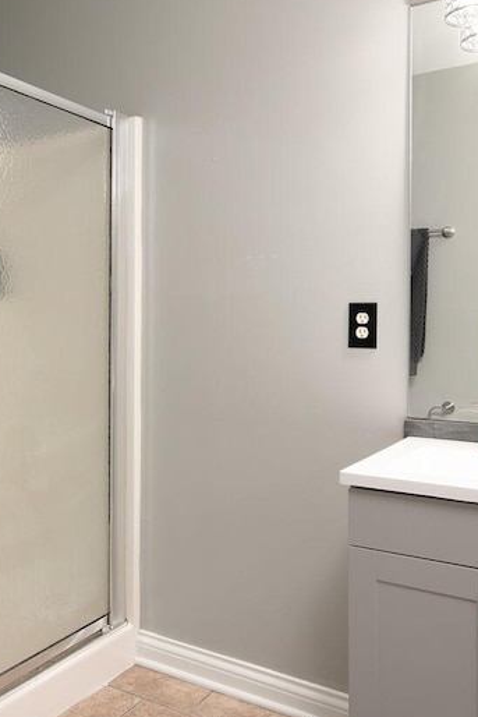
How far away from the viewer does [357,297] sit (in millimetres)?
2045

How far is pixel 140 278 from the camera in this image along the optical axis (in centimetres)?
242

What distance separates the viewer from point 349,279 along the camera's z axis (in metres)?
2.06

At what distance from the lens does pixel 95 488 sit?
7.78 feet

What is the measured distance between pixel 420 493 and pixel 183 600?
48.5 inches

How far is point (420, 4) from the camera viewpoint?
1887mm

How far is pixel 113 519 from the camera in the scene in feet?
8.02

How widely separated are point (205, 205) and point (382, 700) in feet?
4.68

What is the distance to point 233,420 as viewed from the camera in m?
2.29

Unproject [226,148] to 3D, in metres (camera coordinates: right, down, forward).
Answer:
(-0.04, -0.65, 2.24)

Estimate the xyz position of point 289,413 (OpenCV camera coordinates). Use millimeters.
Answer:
(143, 154, 2184)

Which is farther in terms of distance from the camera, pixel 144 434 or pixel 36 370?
pixel 144 434

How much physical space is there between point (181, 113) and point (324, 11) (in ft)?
1.78

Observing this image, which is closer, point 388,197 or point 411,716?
point 411,716

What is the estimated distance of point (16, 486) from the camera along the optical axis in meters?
2.05

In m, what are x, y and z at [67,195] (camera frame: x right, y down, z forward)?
(-0.51, -0.49, 2.16)

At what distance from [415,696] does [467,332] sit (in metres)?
0.85

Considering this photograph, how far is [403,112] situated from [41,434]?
1.34m

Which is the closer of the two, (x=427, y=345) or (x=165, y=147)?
(x=427, y=345)

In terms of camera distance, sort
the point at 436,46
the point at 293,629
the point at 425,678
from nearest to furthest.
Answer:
the point at 425,678, the point at 436,46, the point at 293,629

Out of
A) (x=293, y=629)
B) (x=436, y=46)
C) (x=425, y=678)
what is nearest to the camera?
(x=425, y=678)

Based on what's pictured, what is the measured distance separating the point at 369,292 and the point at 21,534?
1170mm

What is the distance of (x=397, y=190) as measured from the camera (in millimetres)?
1964
